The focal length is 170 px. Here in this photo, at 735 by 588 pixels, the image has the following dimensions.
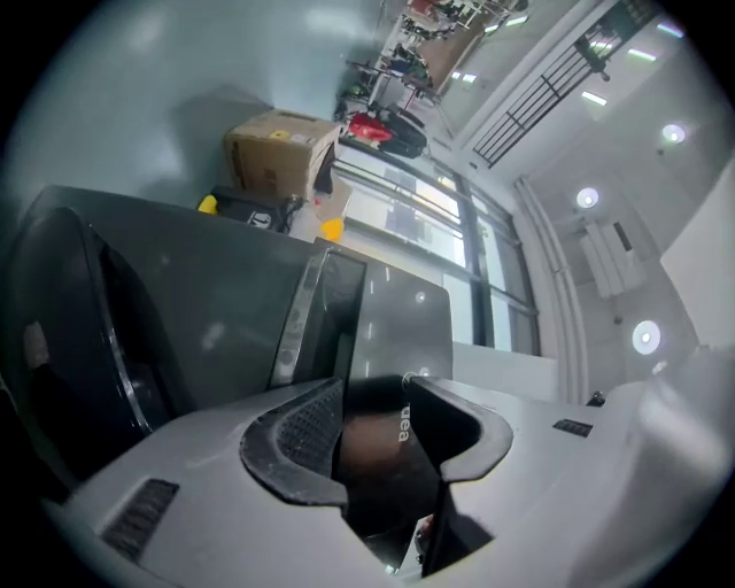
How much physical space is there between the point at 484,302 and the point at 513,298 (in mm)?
1055

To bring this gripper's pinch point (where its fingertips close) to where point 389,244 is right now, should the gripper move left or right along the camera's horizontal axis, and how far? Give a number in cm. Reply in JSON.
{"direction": "right", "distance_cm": 19.0}

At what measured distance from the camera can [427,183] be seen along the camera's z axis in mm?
2511

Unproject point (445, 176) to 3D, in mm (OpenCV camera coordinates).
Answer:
(1470, -2269, 2948)

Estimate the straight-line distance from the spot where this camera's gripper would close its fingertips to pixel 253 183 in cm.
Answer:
109.6

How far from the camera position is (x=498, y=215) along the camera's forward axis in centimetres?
350.7

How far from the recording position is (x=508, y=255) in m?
3.02

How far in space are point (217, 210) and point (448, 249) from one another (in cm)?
230.4

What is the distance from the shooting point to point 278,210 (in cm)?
68.0

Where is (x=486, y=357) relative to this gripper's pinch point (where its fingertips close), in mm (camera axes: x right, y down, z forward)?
(1048, 564, 1259)

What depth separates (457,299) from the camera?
1.94 metres

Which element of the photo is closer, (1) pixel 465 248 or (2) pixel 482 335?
(2) pixel 482 335

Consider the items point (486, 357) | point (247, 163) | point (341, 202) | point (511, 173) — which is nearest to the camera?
point (247, 163)

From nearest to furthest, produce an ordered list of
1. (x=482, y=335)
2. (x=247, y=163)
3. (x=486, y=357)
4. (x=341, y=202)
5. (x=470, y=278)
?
(x=247, y=163) → (x=341, y=202) → (x=486, y=357) → (x=482, y=335) → (x=470, y=278)

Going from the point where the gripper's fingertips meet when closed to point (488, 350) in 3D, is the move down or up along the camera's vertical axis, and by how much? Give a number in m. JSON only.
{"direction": "down", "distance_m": 0.513}

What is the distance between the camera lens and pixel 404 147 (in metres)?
2.11

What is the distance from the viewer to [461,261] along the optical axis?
7.104ft

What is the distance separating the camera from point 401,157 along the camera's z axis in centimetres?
243.3

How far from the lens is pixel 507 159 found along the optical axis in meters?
3.23

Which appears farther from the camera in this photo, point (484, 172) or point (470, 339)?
point (484, 172)

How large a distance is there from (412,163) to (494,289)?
2429mm

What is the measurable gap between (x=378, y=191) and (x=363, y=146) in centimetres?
97.2

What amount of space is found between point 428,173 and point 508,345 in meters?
3.09

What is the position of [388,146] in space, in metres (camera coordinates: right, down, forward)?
(0.263, -2.120, 2.128)

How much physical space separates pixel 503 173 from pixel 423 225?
4253mm

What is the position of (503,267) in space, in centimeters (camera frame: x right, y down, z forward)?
(243.2, -43.0, 273.6)

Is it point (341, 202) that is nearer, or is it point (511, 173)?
point (341, 202)
